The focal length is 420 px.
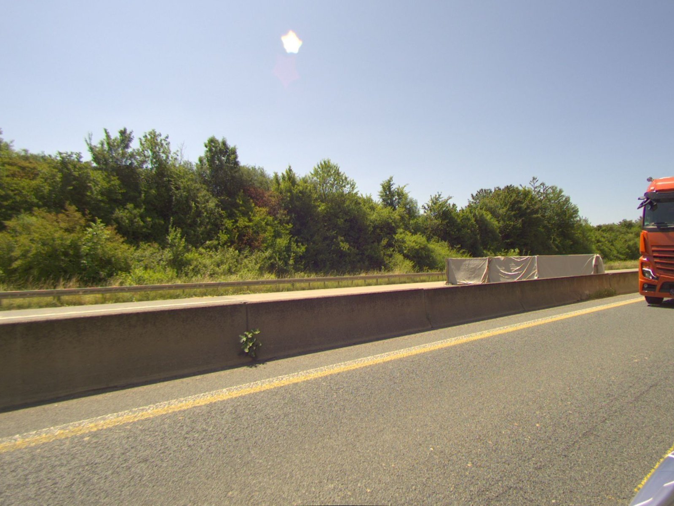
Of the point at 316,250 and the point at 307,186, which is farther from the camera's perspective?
the point at 307,186

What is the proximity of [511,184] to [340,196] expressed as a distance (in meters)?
34.9

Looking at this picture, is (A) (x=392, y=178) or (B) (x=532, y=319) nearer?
(B) (x=532, y=319)

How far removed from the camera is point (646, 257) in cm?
1211

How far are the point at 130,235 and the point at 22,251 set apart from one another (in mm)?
7615

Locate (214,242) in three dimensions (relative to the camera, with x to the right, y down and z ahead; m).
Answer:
(-9.01, -0.76, 30.97)

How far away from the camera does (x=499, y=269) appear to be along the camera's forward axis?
94.7 ft

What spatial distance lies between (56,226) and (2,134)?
38.4 feet

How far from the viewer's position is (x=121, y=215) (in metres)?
28.2

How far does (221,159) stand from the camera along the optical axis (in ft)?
115

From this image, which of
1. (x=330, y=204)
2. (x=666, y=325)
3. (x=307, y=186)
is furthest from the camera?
(x=307, y=186)

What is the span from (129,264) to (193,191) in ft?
30.8

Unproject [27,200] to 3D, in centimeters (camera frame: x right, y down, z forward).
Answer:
(-1883, -307, 2579)

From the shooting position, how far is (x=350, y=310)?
7.22 m

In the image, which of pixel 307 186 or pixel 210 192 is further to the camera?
pixel 307 186

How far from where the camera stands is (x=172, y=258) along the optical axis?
27791mm

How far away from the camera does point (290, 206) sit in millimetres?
36172

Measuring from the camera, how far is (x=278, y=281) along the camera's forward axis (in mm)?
27165

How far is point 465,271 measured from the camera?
3096cm

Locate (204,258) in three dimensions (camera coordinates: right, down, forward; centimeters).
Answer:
(-879, 35, 2797)

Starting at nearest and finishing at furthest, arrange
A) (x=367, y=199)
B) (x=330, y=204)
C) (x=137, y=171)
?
(x=137, y=171) → (x=330, y=204) → (x=367, y=199)

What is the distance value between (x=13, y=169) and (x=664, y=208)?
3386cm

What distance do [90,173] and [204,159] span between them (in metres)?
10.8
